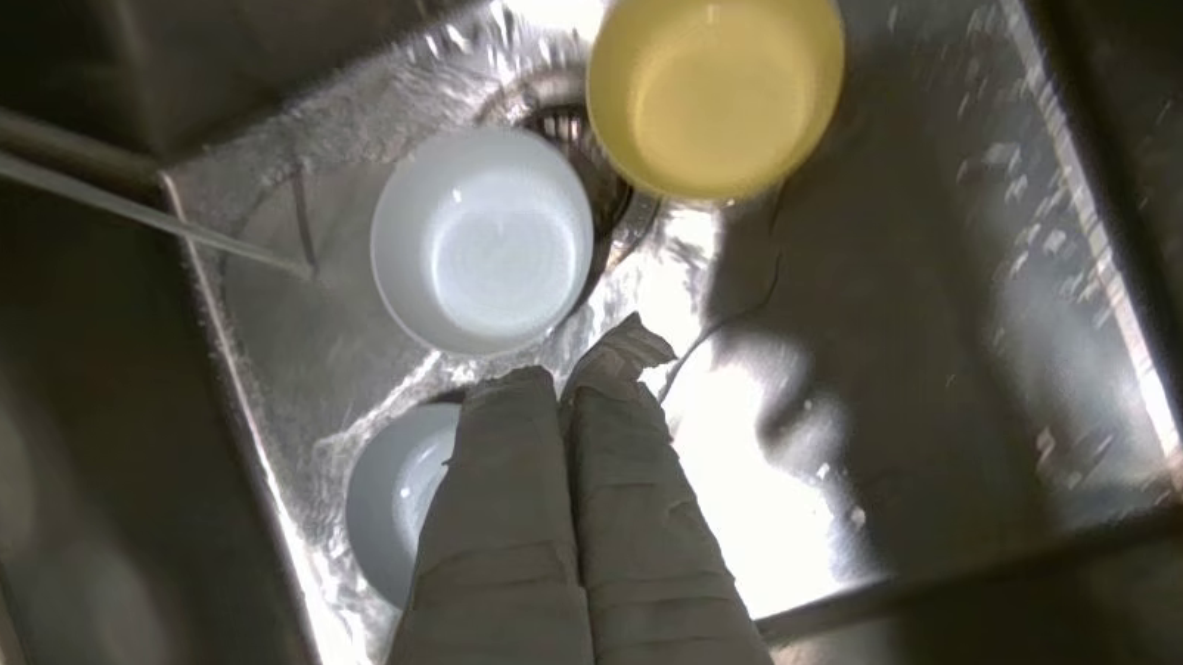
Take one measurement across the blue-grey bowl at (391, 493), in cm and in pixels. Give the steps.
Real size ≈ 10.5 cm
Edge pixels: (365, 577), (419, 404)
Size in pixels = √((419 − 365)² + (577 − 404)²) = 181 px
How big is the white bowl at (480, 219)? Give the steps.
Real size ≈ 12.0 cm
Edge pixels: (480, 127), (480, 356)
Size in pixels = 356 − 127 = 229 px
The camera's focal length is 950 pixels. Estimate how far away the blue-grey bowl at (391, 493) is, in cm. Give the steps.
Depth = focal length × real size / size in pixels = 950 × 10.5 / 181 = 55.1 cm
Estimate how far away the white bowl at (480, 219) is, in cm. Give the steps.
Depth = focal length × real size / size in pixels = 950 × 12.0 / 229 = 49.8 cm
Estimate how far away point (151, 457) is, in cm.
52.8
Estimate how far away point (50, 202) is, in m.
0.517
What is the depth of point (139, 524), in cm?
49.9
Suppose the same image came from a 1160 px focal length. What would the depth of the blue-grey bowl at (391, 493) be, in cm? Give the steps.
Depth = focal length × real size / size in pixels = 1160 × 10.5 / 181 = 67.3 cm
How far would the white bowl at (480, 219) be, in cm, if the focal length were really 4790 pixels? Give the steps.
Depth = focal length × real size / size in pixels = 4790 × 12.0 / 229 = 251.0 cm
